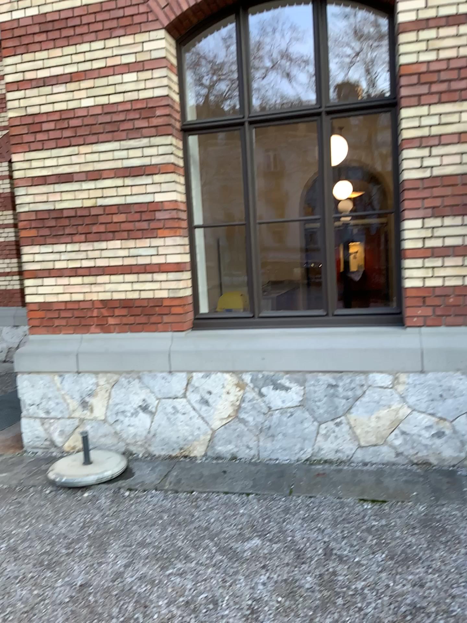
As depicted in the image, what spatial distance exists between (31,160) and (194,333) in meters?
2.01

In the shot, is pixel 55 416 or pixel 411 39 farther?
pixel 55 416

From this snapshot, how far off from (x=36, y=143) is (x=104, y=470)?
271 centimetres

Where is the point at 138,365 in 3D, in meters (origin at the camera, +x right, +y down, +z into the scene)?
(-0.76, 0.49, 4.19)

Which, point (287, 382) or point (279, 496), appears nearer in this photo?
point (279, 496)

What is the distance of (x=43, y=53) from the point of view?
4.23m

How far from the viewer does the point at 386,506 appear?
3199 millimetres

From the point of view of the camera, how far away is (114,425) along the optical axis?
14.1 feet

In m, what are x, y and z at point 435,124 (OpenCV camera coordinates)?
(1.42, -1.26, 3.60)

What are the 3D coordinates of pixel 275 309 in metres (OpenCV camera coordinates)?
(0.35, 0.04, 4.25)

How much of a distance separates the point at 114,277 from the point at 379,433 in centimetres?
243

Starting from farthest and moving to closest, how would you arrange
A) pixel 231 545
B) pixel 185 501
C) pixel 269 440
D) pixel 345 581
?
1. pixel 269 440
2. pixel 185 501
3. pixel 231 545
4. pixel 345 581

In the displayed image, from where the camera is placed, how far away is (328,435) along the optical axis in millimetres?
3893

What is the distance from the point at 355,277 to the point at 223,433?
63.6 inches

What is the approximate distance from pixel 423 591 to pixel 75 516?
2132 mm

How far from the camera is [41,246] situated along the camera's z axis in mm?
4398

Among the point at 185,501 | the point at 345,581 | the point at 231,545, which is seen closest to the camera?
the point at 345,581

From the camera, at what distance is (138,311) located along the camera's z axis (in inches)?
169

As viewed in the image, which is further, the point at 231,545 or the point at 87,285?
the point at 87,285

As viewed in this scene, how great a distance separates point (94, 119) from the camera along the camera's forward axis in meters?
4.18

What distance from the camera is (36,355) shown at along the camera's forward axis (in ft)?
14.4

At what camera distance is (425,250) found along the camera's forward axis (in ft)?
12.1

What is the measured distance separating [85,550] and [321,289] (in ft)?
8.20
